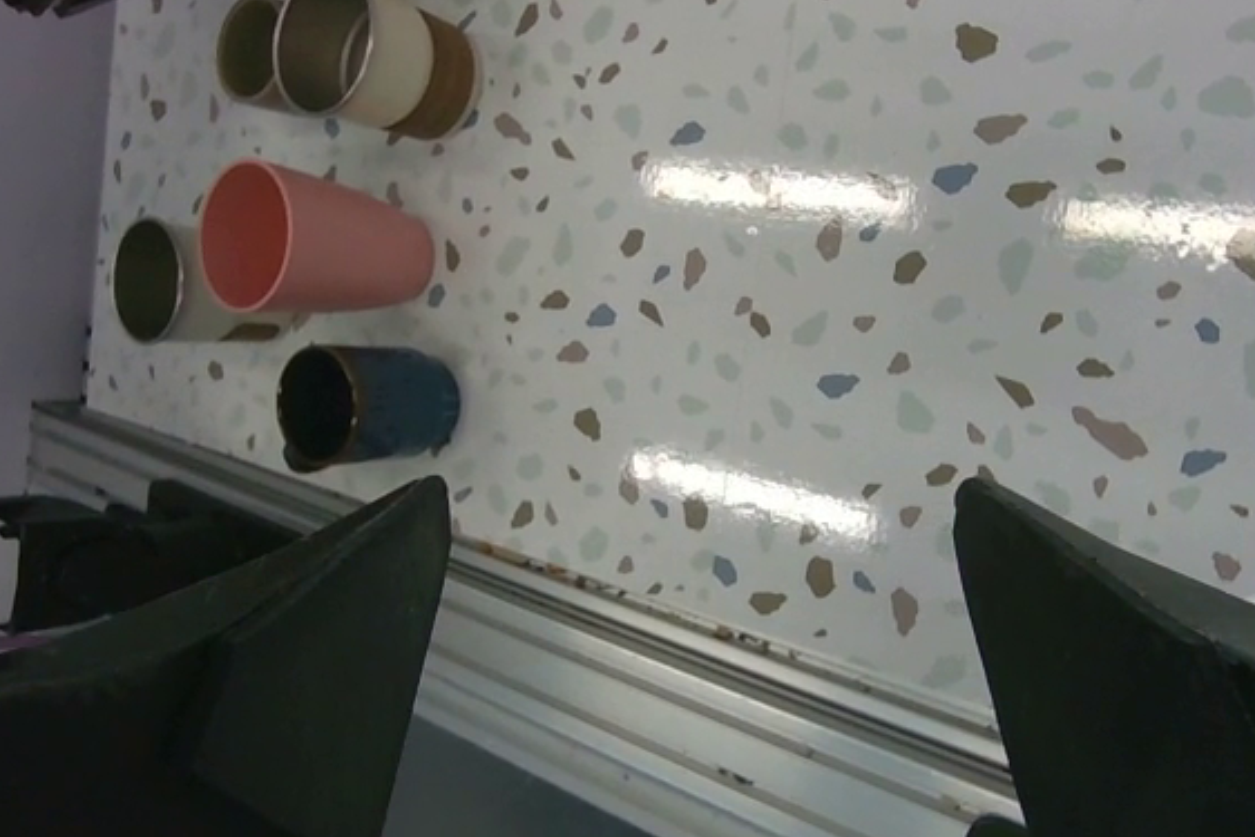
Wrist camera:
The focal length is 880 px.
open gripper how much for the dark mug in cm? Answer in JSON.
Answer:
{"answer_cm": 5.8}
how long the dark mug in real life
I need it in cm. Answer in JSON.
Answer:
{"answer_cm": 9.4}
